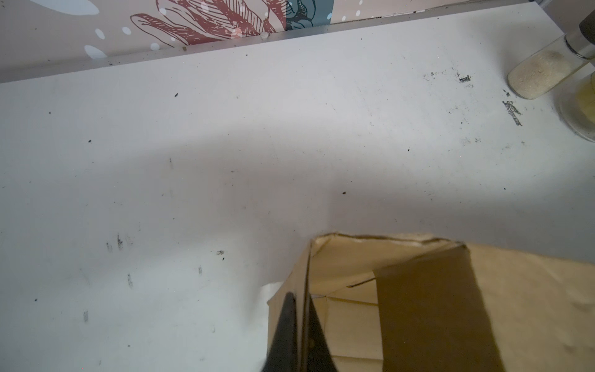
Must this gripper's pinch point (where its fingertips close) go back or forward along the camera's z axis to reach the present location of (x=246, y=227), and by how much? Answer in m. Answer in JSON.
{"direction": "forward", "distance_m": 0.137}

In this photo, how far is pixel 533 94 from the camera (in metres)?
0.353

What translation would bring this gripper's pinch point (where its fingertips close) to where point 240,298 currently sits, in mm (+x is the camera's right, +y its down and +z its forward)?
(-55, 58, 114)

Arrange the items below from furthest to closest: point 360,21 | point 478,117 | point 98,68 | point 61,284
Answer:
1. point 360,21
2. point 478,117
3. point 98,68
4. point 61,284

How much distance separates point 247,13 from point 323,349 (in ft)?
1.302

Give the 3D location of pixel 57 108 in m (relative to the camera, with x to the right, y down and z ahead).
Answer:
(-0.278, -0.079, 0.243)

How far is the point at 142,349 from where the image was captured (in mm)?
185

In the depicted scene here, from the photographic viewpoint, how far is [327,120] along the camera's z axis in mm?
292

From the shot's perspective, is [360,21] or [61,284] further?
[360,21]

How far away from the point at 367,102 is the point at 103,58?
383 mm

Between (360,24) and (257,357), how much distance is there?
0.492 metres

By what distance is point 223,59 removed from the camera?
0.986 ft

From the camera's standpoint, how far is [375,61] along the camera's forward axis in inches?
13.53

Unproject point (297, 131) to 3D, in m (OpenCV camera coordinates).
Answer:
(0.001, -0.062, 0.279)

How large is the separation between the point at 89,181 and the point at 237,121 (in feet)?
0.555

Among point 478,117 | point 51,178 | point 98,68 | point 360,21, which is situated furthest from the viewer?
point 360,21

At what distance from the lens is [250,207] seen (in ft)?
0.783

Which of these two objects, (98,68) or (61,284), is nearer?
(61,284)

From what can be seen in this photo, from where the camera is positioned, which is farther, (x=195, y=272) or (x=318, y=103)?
(x=318, y=103)

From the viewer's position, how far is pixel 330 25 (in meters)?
0.383

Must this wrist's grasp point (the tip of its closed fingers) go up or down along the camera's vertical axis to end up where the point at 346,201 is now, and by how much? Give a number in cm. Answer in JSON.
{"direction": "up", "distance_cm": 2.7}

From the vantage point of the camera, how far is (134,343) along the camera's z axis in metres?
0.186

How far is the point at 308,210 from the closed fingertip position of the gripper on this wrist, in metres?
0.155

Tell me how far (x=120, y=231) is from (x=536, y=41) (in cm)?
77.2

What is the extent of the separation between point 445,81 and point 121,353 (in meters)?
0.529

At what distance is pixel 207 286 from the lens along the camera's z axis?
0.208 metres

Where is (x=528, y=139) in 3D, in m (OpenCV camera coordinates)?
(0.375, -0.064, 0.337)
